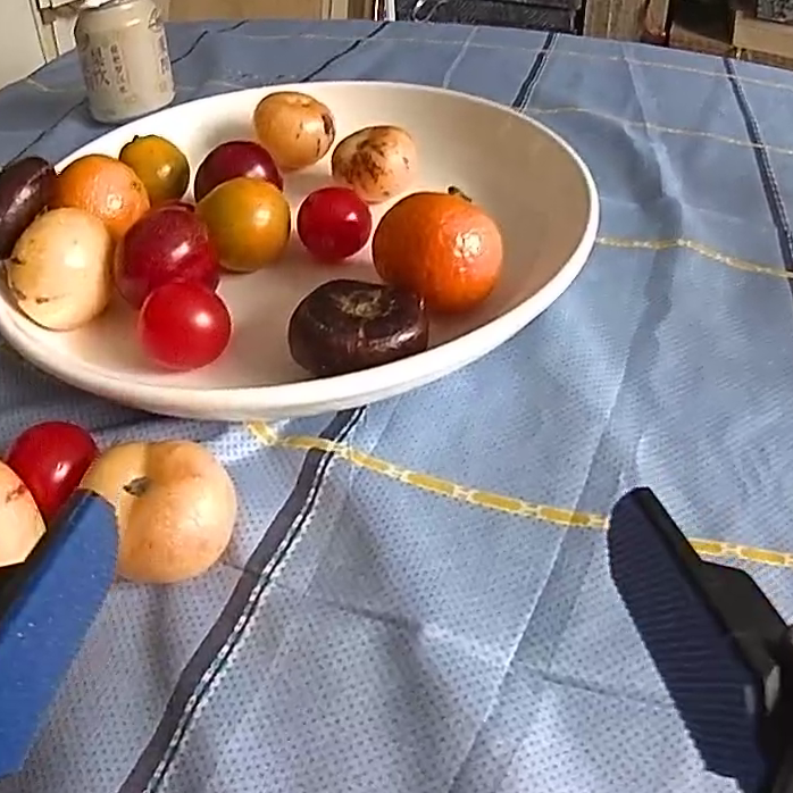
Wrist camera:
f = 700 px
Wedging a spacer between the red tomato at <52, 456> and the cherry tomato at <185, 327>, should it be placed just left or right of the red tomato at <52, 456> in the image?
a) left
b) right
b)
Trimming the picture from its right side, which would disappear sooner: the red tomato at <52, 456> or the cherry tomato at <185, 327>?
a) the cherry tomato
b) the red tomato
a)
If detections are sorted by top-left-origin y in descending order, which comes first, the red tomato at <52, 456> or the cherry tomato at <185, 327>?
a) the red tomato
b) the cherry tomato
a)
